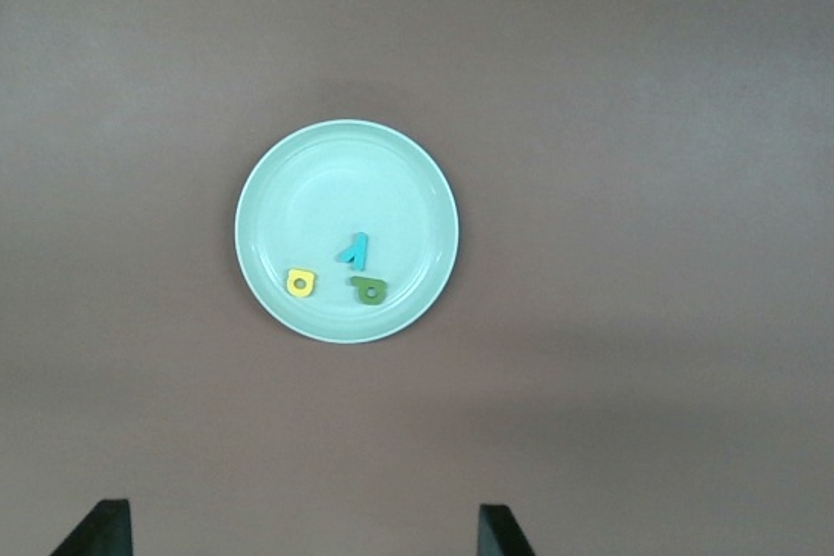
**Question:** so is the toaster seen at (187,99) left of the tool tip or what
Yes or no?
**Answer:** I don't see a toaster.

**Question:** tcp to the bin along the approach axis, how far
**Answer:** This photo doesn't show any bin.

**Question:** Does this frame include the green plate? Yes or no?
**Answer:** Yes

